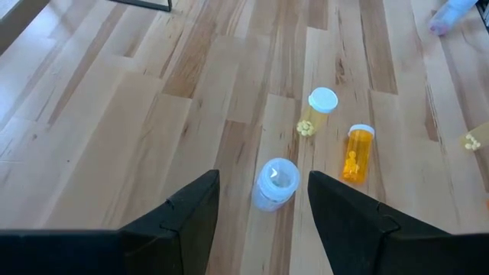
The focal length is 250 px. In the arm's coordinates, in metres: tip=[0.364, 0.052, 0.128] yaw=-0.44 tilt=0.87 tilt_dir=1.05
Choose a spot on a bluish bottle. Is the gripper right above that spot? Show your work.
Bluish bottle: at (276, 183)
Where the gripper would land: (243, 234)
Gap right in the picture ~ 0.023 m
Gap up in the picture ~ 0.032 m
Picture right, in the arm's axes = (cos(yaw), sin(yaw)) = (cos(-0.44), sin(-0.44)) = (0.905, -0.426)
Picture up, in the arm's axes = (-sin(yaw), cos(yaw)) = (0.426, 0.905)
Move = gap right * picture right + gap up * picture up = 0.023 * (0.905, -0.426) + 0.032 * (0.426, 0.905) = (0.034, 0.019) m
New position = tip + move = (0.364, 0.052) + (0.034, 0.019) = (0.398, 0.071) m
Distance to move = sqrt(0.034**2 + 0.019**2) = 0.039 m
Lined up (within 0.02 m)? 0.039 >= 0.02, so no
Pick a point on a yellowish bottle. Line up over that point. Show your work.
Yellowish bottle: at (316, 111)
Where the gripper would land: (243, 234)
Gap right in the picture ~ 0.067 m
Gap up in the picture ~ 0.107 m
Picture right, in the arm's axes = (cos(yaw), sin(yaw)) = (cos(-0.44), sin(-0.44)) = (0.905, -0.426)
Picture up, in the arm's axes = (-sin(yaw), cos(yaw)) = (0.426, 0.905)
Move = gap right * picture right + gap up * picture up = 0.067 * (0.905, -0.426) + 0.107 * (0.426, 0.905) = (0.106, 0.068) m
New position = tip + move = (0.364, 0.052) + (0.106, 0.068) = (0.470, 0.120) m
Distance to move = sqrt(0.106**2 + 0.068**2) = 0.126 m
Lined up already (within 0.02 m)? 0.126 >= 0.02, so no
